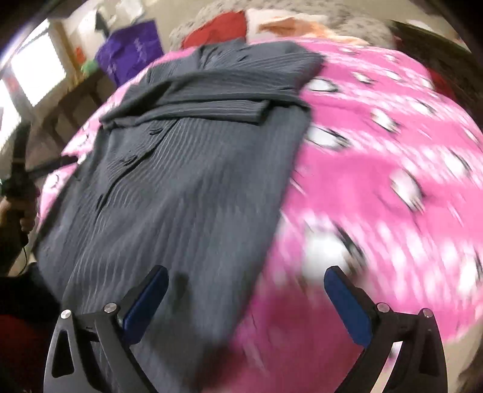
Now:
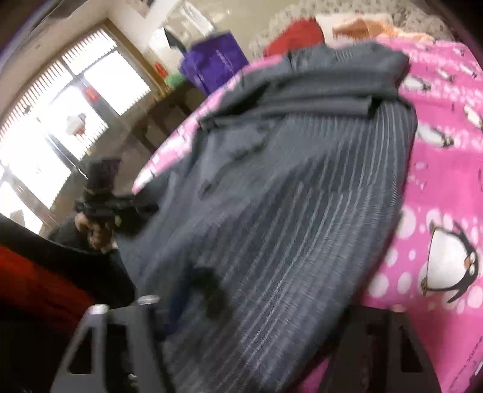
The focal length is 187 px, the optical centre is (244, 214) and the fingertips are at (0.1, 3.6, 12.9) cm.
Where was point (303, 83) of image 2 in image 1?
[204, 84]
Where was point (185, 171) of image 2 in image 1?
[86, 174]
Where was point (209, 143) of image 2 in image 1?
[109, 144]
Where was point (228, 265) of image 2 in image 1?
[124, 286]
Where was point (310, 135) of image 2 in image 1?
[197, 144]
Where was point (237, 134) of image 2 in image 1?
[132, 137]
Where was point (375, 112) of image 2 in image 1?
[267, 117]
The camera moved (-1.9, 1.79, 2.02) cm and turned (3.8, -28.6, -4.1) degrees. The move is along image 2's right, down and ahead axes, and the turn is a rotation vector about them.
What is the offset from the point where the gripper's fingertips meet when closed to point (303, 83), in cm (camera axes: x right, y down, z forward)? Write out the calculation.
In image 1: (204, 84)
Lens distortion: too large to triangulate
Depth by eye ≈ 22.4 cm
Right of the camera ≈ 9.1 cm
Down from the camera ≈ -19.9 cm
Offset = (right, down, depth) - fingertips = (9.1, -19.9, 22.4) - (0.1, 3.6, 12.9) = (9.0, -23.5, 9.5) cm
Between the fingers? no
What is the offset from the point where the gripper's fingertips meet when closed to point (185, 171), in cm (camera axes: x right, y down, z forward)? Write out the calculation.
In image 1: (86, 174)
Lens distortion: too large to triangulate
Depth by eye ≈ 28.3 cm
Right of the camera ≈ -9.5 cm
Down from the camera ≈ -6.8 cm
Offset = (right, down, depth) - fingertips = (-9.5, -6.8, 28.3) - (0.1, 3.6, 12.9) = (-9.6, -10.4, 15.4) cm
Between the fingers? no
